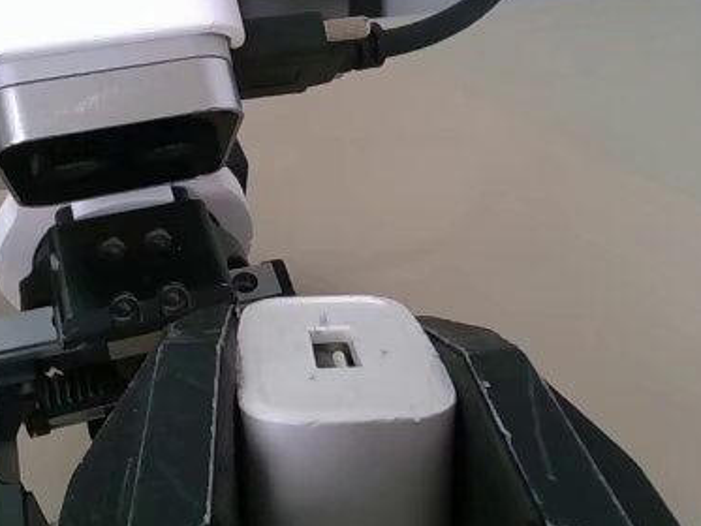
- How far does the point at (230, 433) lie from the point of view of this shot? (in mm)
- 66 mm.
- How far does the white charger located at (344, 459) lie from the point of view of this shot? (in mm)
- 71 mm.
- How far does the point at (202, 215) lie from the point of view of this shot? (in mm)
- 167 mm.
- How far does the point at (31, 352) lie from the point of view of this shot? (in mm)
- 143 mm.
- How far does the point at (70, 232) lie from the point of view of this shot? (in mm)
- 160 mm.
- How far does the point at (89, 232) lie from the point of view of this shot? (in mm)
- 160 mm.
